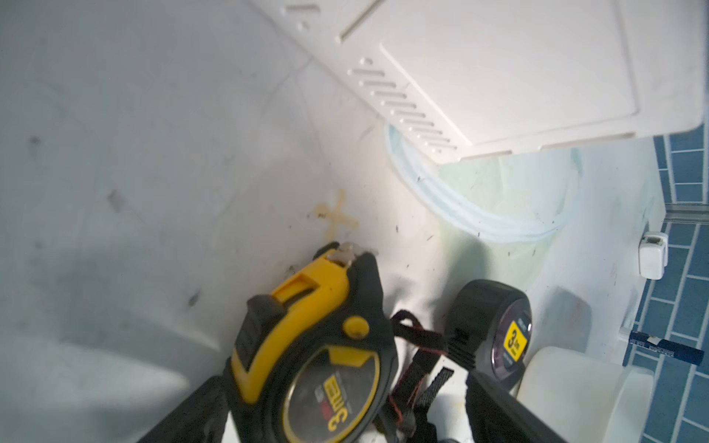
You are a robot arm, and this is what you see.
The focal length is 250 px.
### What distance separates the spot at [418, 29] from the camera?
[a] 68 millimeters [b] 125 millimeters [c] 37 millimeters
a

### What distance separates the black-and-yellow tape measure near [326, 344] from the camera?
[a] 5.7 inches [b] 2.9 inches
b

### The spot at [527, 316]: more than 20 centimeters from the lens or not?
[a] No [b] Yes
a

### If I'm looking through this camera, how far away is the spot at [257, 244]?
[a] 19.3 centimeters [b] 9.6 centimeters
b

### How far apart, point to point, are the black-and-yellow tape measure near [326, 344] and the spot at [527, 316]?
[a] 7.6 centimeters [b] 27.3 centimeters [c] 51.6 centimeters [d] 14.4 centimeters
d

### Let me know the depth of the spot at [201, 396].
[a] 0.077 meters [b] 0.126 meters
a

